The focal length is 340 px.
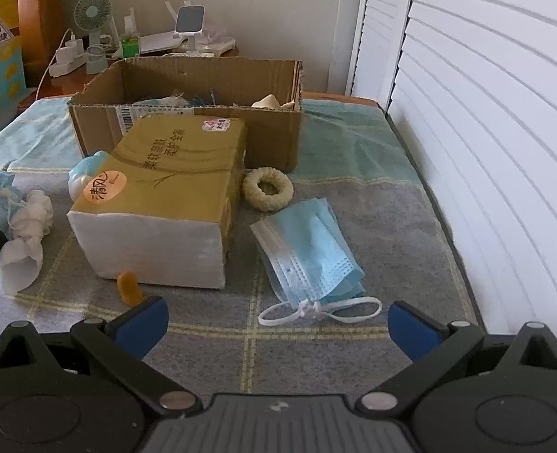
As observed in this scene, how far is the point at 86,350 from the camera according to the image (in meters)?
0.068

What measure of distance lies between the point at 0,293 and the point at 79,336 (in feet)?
0.620

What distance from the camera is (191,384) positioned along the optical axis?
167 millimetres

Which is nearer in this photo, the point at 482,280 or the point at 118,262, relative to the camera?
the point at 118,262

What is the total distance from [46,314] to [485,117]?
1.160ft

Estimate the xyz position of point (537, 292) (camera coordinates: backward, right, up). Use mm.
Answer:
(-159, 155, -40)

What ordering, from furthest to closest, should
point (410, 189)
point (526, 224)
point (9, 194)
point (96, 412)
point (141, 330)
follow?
point (410, 189), point (9, 194), point (526, 224), point (141, 330), point (96, 412)

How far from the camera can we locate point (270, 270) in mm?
228

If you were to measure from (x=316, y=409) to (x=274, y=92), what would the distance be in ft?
1.261

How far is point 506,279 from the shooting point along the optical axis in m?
0.192

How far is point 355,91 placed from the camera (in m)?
0.873

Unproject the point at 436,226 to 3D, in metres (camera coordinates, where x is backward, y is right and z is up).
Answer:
(-0.269, 0.133, 0.000)

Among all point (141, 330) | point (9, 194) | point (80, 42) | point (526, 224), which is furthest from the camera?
point (80, 42)

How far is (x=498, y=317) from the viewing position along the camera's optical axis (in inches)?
7.68

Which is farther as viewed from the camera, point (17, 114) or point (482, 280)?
point (17, 114)

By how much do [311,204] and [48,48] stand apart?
0.931m

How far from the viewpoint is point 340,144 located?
353 millimetres

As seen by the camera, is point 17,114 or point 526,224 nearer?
point 526,224

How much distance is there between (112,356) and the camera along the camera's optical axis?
67 millimetres

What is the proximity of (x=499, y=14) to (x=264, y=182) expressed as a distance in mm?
246

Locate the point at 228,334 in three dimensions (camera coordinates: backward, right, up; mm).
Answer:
(-194, -29, -64)

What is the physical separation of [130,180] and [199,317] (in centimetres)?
9.4

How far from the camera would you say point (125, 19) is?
65.6 centimetres
